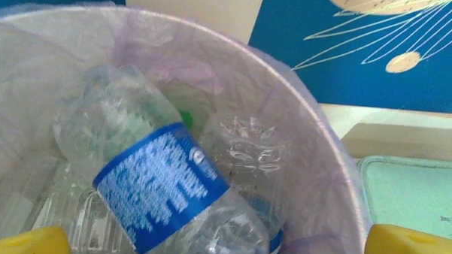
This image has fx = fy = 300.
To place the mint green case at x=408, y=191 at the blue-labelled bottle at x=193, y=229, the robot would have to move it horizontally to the left in the image.
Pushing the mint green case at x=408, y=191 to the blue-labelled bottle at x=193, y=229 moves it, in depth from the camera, closer
